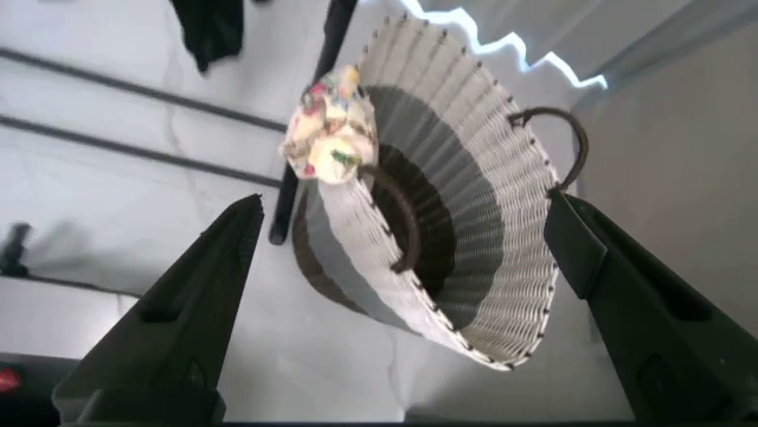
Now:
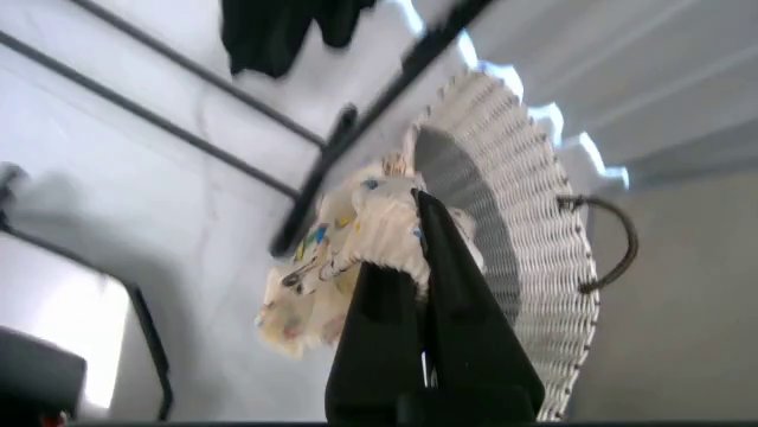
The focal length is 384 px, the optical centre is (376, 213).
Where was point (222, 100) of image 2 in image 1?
[187, 115]
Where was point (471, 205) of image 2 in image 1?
[439, 149]
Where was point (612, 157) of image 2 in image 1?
[586, 67]
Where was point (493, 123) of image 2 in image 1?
[433, 65]
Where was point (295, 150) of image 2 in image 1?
[267, 143]
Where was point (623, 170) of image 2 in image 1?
[599, 75]
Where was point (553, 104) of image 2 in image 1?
[512, 33]
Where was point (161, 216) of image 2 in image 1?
[163, 235]
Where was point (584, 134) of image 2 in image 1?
[551, 54]
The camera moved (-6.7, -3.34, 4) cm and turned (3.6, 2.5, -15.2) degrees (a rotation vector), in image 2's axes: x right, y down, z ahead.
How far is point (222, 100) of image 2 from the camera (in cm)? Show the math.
Match in image 1: (187, 115)
Lens distortion: small
Without the rotation = (187, 115) rotated by (-3.6, -2.5, 15.2) degrees = (199, 90)
Parallax in x = 199 - 222 = -23 px
Pixels from centre = 199 - 376 = -177 px
Depth = (focal length · move right - pixels from centre · move ahead) / parallax = (384 · (-6.7) - (-177) · 4) / (-23) = (-2572.8 - (-708)) / (-23) = -1864.8 / (-23) = 81.1 cm
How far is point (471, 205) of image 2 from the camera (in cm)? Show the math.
Match in image 1: (439, 149)
Lens distortion: small
Without the rotation = (439, 149) rotated by (-3.6, -2.5, 15.2) degrees = (433, 190)
Parallax in x = 433 - 471 = -38 px
Pixels from centre = 433 - 376 = 57 px
Depth = (focal length · move right - pixels from centre · move ahead) / parallax = (384 · (-6.7) - 57 · 4) / (-38) = (-2572.8 - 228) / (-38) = -2800.8 / (-38) = 73.7 cm
